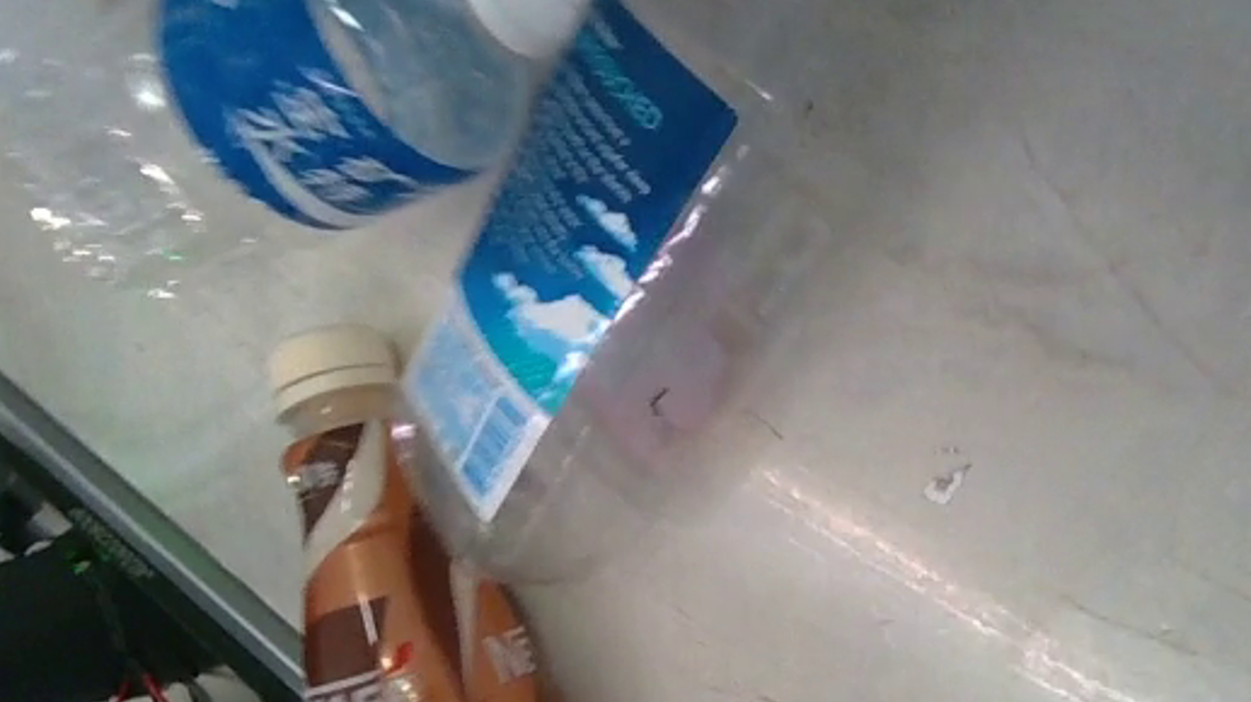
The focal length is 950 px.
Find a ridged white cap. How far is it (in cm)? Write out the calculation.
Position in the image: (332, 359)
Edge pixels: (271, 380), (390, 346)
Span in pixels = sqrt((390 - 271)^2 + (380 - 346)^2) = 124 px
True span: about 3.2 cm
Distance from the camera = focal length * true span / span in pixels = 950 * 3.2 / 124 = 24.5 cm
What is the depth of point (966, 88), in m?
0.176
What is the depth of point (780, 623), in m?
0.226
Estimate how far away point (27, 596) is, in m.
0.334
